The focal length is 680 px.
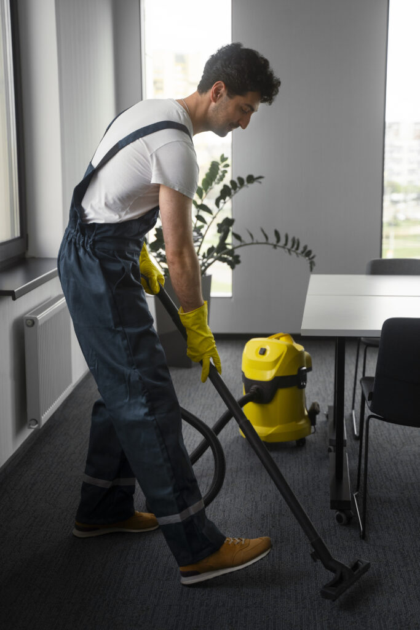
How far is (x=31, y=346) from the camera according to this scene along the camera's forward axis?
106 inches

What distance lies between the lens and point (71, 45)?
3.43 metres

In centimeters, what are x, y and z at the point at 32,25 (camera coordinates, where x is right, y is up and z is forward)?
(-82, 134, 313)

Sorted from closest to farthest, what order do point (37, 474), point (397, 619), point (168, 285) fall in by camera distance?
point (397, 619), point (37, 474), point (168, 285)

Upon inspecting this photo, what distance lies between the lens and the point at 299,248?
4.62 meters

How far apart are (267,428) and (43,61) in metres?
1.98

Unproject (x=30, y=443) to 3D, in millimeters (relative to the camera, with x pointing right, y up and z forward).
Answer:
(-766, -547, 2887)

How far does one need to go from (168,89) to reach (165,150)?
3136 millimetres

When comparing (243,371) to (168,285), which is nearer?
(243,371)

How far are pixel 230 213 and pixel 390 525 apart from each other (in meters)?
2.82

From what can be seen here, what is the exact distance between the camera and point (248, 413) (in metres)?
2.88

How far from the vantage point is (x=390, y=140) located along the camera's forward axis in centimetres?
456

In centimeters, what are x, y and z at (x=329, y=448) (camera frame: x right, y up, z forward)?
(49, -55, 277)

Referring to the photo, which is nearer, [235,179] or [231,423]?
[231,423]

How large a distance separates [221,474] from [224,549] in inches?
10.6

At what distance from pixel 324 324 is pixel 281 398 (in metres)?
0.67

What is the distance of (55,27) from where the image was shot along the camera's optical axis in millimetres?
3131

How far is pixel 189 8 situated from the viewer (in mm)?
4492

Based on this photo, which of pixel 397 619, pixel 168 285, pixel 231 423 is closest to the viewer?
pixel 397 619

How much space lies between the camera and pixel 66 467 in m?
2.70

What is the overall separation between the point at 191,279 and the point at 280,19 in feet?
10.4

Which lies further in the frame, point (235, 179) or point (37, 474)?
point (235, 179)

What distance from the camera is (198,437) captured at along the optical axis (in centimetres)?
300
